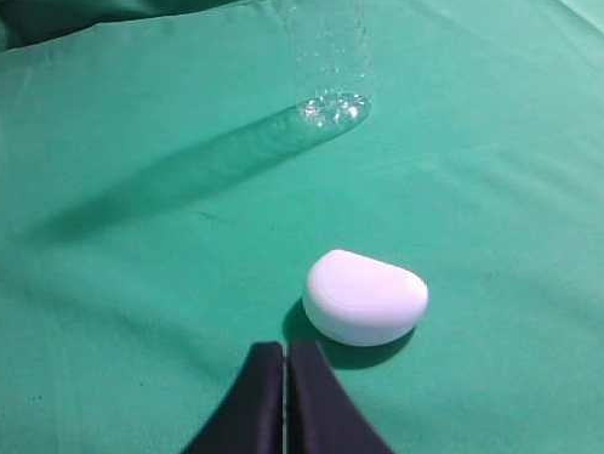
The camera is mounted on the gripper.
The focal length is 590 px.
From the camera's viewpoint, is the spot at [227, 423] closer in than the spot at [221, 72]? Format: JSON
Answer:
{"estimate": true}
From the camera's viewpoint, is the spot at [432, 318] closer in than the spot at [423, 142]? Format: JSON
Answer:
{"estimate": true}
From the camera's viewpoint, is the spot at [244, 143] closer in than the spot at [169, 390]? Format: JSON
Answer:
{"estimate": false}
Is the separation between the spot at [389, 318] and the camera under 40 centimeters? Format: JSON
Answer:
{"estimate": true}
Give the 3D distance separating the spot at [432, 318] and the spot at [169, 390]. Use cm. Format: JSON
Answer:
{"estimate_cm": 13.3}
